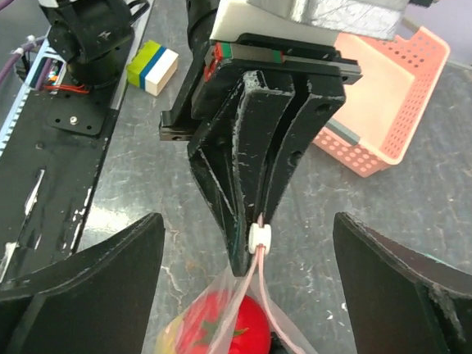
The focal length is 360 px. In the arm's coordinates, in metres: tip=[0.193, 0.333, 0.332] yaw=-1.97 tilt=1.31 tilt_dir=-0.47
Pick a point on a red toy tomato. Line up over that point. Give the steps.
Red toy tomato: pixel (250, 346)
Where the gripper would land: (179, 293)
Offset right in the picture: about 0.041 m
Offset up in the picture: about -0.053 m
Picture right, in the arm's axes = (cos(yaw), sin(yaw)) = (cos(-1.97), sin(-1.97)) = (-0.389, -0.921)
Picture up, in the arm's axes = (-sin(yaw), cos(yaw)) = (0.921, -0.389)
Move = offset right * picture right + offset up * picture up = 0.041 * (-0.389, -0.921) + (-0.053) * (0.921, -0.389) = (-0.065, -0.017) m
New position = tip + move = (0.193, 0.333) + (-0.065, -0.017) = (0.128, 0.316) m
Length of the move = sqrt((-0.065)^2 + (-0.017)^2) = 0.067 m
Lined up before the move (within 0.02 m)? 0.067 >= 0.02, so no
